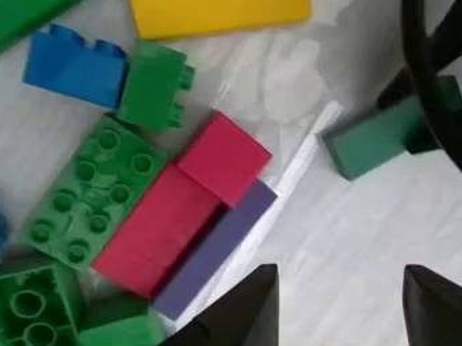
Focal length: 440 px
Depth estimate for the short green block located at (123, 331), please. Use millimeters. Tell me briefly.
The short green block located at (123, 331) sits 191 millimeters from the camera.

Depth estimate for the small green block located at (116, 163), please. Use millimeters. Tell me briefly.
The small green block located at (116, 163) sits 183 millimeters from the camera.

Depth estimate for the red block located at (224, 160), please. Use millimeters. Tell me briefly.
The red block located at (224, 160) sits 184 millimeters from the camera.

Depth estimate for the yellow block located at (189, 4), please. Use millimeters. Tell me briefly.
The yellow block located at (189, 4) sits 178 millimeters from the camera.

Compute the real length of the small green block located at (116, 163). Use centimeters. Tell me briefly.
The estimate for the length of the small green block located at (116, 163) is 6.3 centimeters.

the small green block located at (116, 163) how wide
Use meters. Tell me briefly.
Measured across, the small green block located at (116, 163) comes to 0.030 meters.

